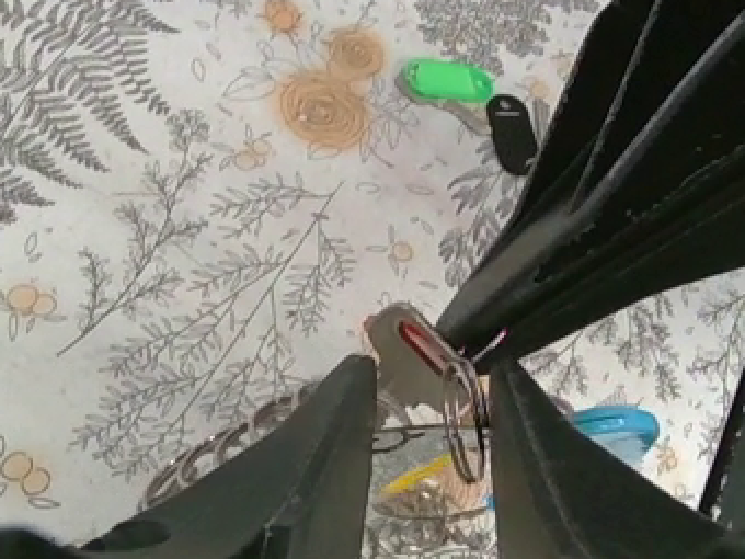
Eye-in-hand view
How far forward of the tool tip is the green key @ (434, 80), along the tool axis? ~25.4 cm
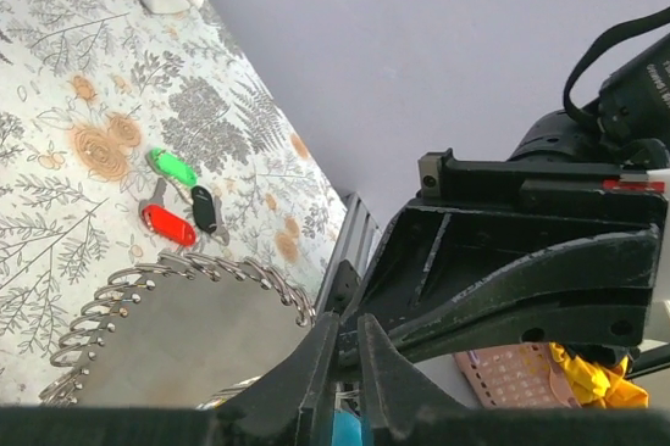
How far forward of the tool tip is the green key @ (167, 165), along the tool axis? ~23.0 cm
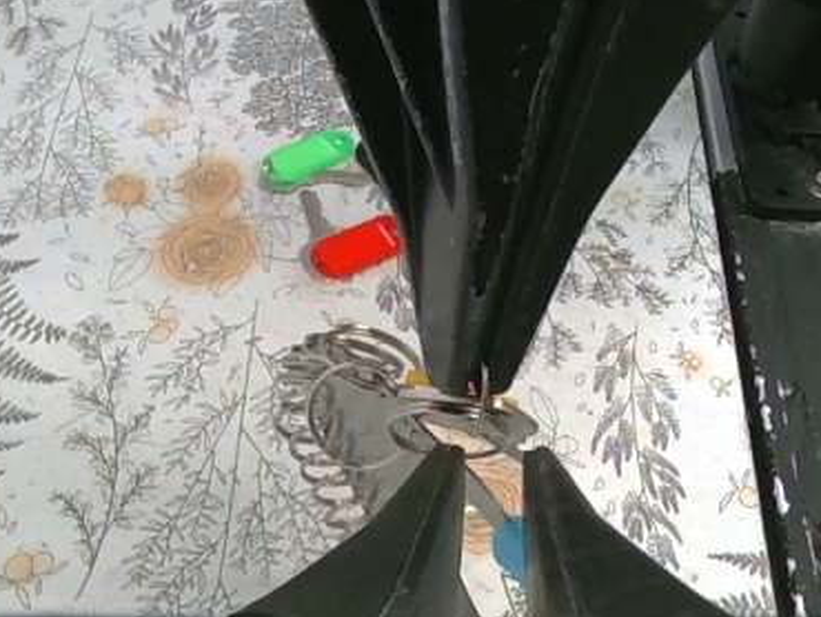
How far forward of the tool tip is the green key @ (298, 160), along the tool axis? ~25.2 cm
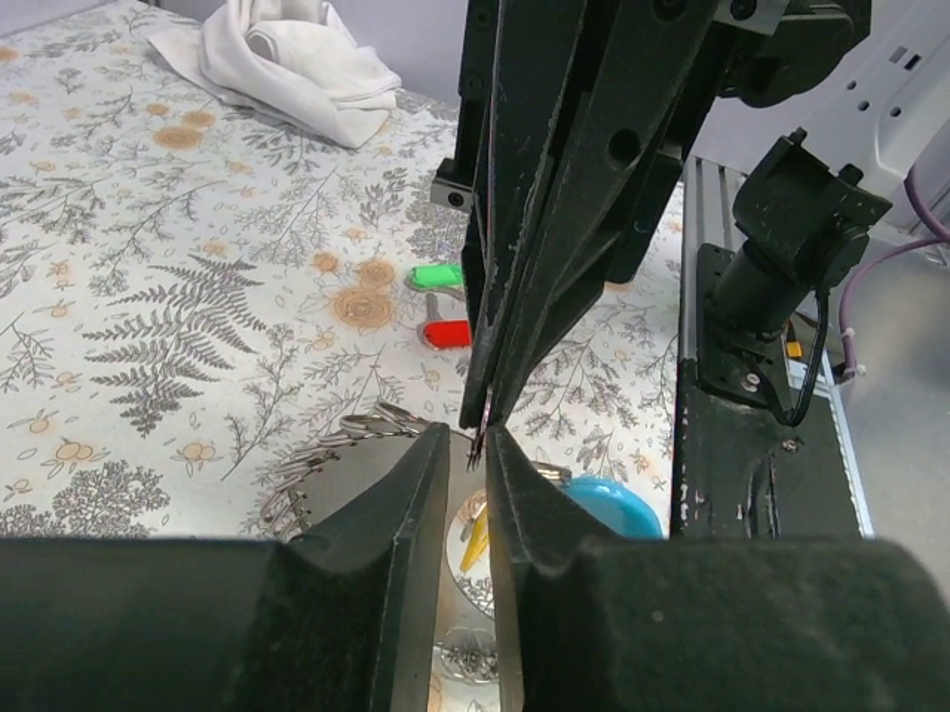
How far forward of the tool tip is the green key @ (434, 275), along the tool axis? ~25.5 cm
